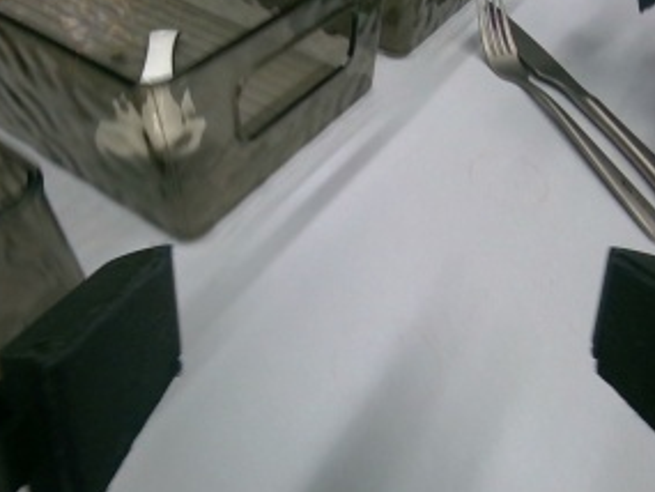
Looking through the camera, the fork located at (573, 129) is about 26.5 cm away.
Of the spot at (219, 88) and the spot at (515, 194), the camera is farther from the spot at (515, 194).
The z-distance from the camera to the spot at (86, 483) is 6.8 cm.
In this image, the depth of the spot at (196, 95) is roughly 16.2 cm.
A string stretched from the fork located at (573, 129) to the spot at (196, 95) would measure 20.4 cm.
